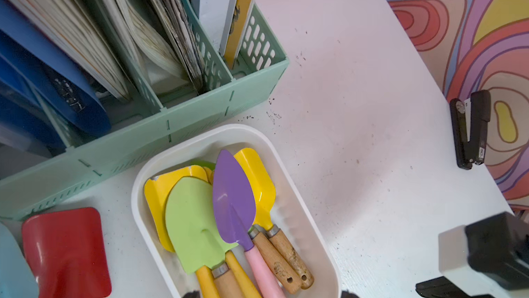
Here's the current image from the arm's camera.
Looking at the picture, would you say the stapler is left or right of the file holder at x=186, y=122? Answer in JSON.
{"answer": "right"}
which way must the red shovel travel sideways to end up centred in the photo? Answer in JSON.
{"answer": "right"}
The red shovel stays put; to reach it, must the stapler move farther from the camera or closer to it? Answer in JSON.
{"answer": "closer"}
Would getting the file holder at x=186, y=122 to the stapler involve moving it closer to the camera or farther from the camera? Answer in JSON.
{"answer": "farther"}
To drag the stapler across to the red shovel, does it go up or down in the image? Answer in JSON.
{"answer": "down"}
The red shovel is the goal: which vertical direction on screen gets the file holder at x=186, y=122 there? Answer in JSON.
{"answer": "down"}
